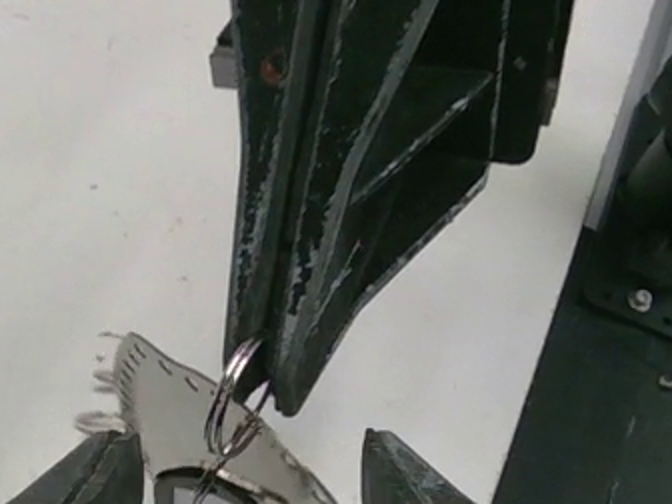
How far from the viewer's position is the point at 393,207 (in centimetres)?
18.2

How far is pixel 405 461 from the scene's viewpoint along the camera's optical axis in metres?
0.124

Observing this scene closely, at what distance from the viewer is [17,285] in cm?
50.2

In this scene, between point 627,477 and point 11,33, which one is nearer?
point 627,477

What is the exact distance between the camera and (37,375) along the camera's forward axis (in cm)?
47.3

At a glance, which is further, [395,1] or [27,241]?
[27,241]

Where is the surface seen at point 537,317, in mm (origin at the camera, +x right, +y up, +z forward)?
(122, -41, 546)

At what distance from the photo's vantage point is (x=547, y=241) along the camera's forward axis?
1.896ft

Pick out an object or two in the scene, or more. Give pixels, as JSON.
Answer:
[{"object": "small split ring", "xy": [227, 389]}]

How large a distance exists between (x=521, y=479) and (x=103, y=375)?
242 millimetres

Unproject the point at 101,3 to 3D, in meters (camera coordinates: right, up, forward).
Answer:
(-0.171, 0.179, 0.636)

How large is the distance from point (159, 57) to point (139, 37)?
2.4cm

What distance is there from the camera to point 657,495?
49.5 cm

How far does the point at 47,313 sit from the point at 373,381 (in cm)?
19.4

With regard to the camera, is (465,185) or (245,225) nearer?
(245,225)

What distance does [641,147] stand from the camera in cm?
62.5

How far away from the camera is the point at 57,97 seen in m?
0.582

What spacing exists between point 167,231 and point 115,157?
6.7 cm
